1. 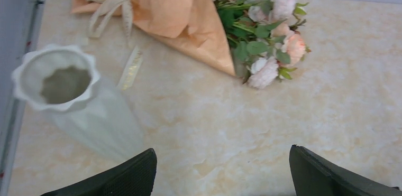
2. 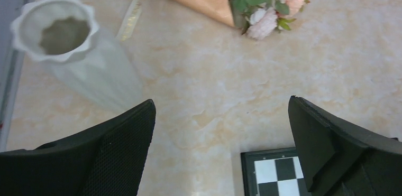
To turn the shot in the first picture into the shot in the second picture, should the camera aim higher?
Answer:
no
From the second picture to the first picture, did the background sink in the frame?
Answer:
yes
